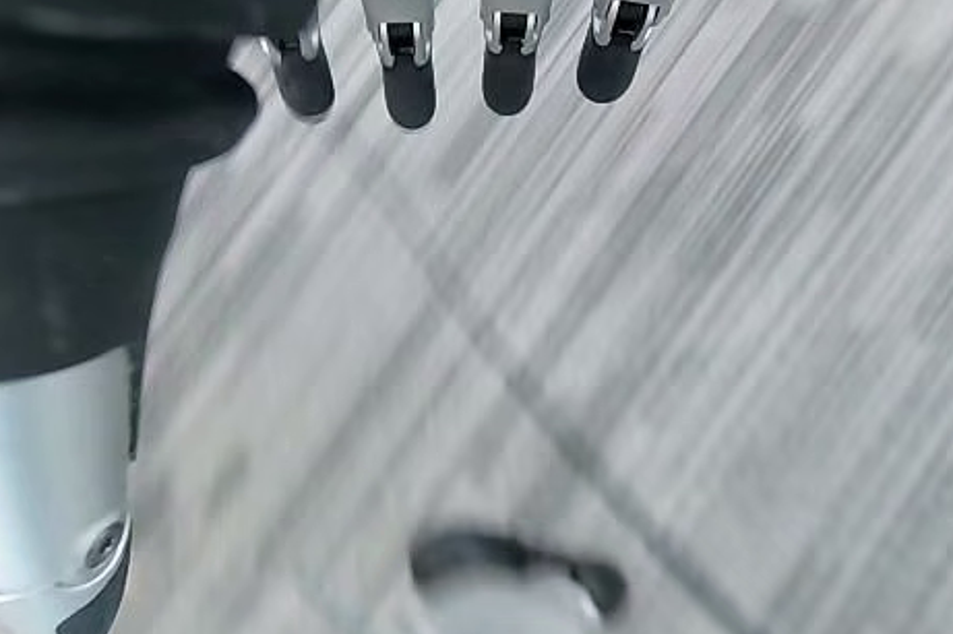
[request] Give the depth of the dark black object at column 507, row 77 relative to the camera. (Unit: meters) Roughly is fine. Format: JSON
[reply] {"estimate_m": 0.18}
